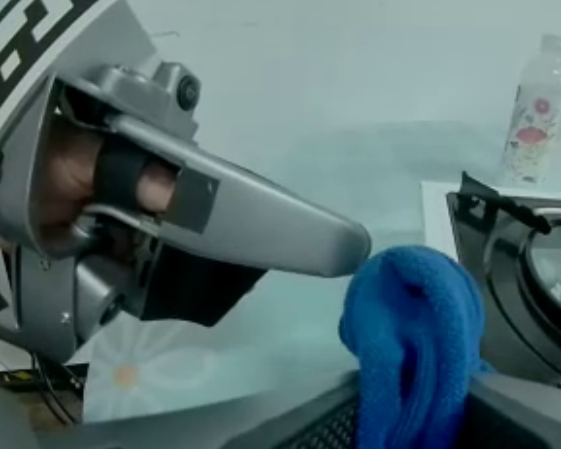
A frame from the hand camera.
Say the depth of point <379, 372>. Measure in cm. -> 7.7 cm from the camera.
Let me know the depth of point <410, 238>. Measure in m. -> Estimated at 0.304 m.
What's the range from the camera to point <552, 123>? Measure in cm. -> That's 24.1 cm.
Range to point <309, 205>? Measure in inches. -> 4.2 in or so.
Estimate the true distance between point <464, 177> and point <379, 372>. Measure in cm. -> Roughly 18.4 cm.
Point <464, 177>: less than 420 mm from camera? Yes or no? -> yes
